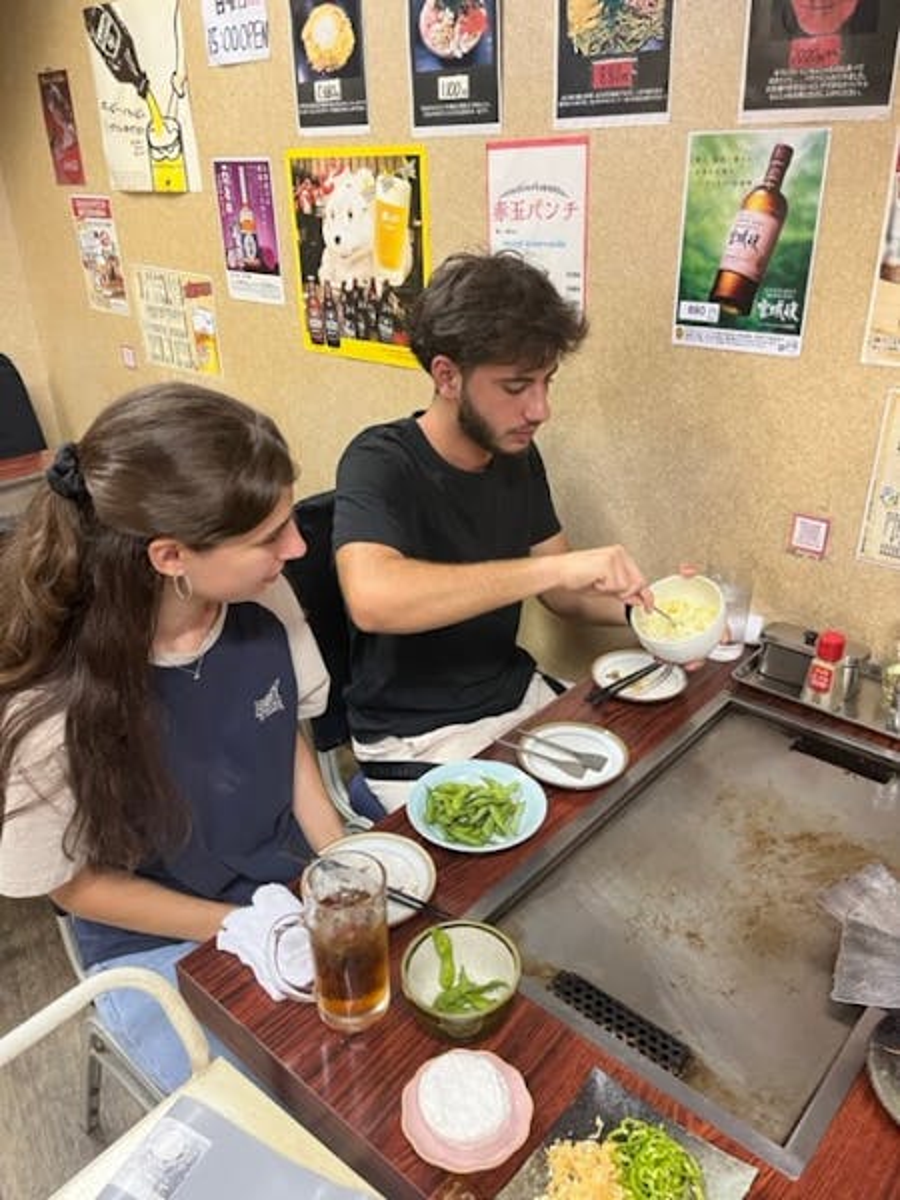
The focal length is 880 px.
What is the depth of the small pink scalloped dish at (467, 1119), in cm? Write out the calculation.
Edges: (400, 1112), (533, 1112)
Actual size ≈ 10.4 cm
Apparent size = 533 − 400 = 133 px
Depth = focal length × actual size / apparent size = 880 × 10.4 / 133 = 68.8 cm
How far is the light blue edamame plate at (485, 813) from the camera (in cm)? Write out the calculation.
Edges: (405, 807), (548, 807)
Actual size ≈ 17.3 cm
Apparent size = 548 − 405 = 143 px
Depth = focal length × actual size / apparent size = 880 × 17.3 / 143 = 106.5 cm
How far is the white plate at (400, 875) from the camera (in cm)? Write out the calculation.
Edges: (343, 838), (413, 913)
Actual size ≈ 11.3 cm
Apparent size = √((413 − 343)² + (913 − 838)²) = 103 px
Depth = focal length × actual size / apparent size = 880 × 11.3 / 103 = 96.5 cm
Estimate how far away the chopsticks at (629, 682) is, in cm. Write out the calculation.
Edges: (589, 700), (664, 663)
Actual size ≈ 12.5 cm
Apparent size = √((664 − 589)² + (700 − 663)²) = 84 px
Depth = focal length × actual size / apparent size = 880 × 12.5 / 84 = 131.0 cm
